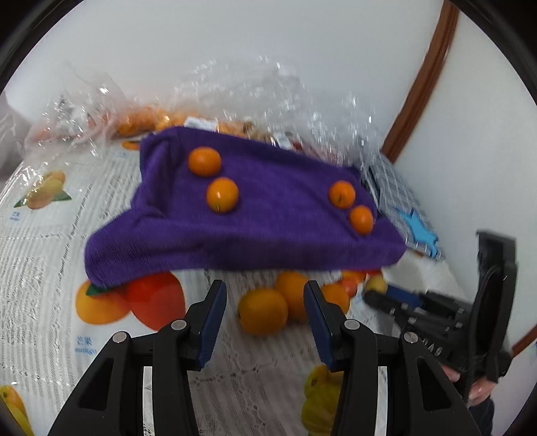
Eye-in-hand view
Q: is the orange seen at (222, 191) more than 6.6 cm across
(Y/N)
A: N
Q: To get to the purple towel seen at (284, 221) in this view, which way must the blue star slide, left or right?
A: left
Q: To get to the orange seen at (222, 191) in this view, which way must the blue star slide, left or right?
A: left
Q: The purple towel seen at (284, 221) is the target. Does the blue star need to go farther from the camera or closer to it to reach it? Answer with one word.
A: closer
